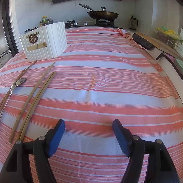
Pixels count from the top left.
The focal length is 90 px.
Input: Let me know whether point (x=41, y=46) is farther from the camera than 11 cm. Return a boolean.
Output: True
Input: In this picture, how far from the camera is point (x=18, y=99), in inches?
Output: 5.6
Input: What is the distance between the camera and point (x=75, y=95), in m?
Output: 0.151
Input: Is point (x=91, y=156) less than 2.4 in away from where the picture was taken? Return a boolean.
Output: False
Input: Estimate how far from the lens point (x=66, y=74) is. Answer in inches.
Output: 7.7
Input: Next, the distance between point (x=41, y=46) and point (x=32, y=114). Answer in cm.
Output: 22.6
